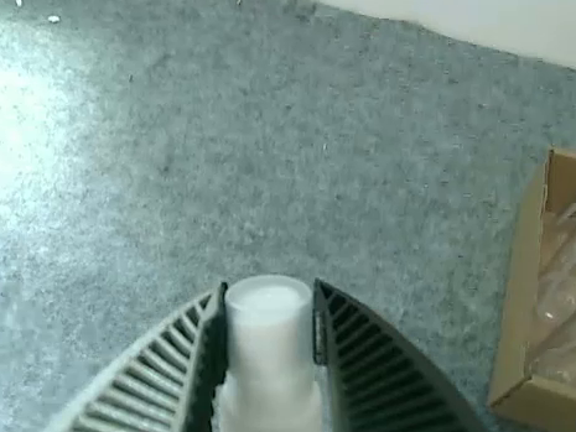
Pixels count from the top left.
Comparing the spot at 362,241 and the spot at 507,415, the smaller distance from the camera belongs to the spot at 507,415.
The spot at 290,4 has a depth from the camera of 21 in.
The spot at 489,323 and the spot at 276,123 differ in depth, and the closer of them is the spot at 489,323.
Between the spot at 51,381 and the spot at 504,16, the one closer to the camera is the spot at 51,381.
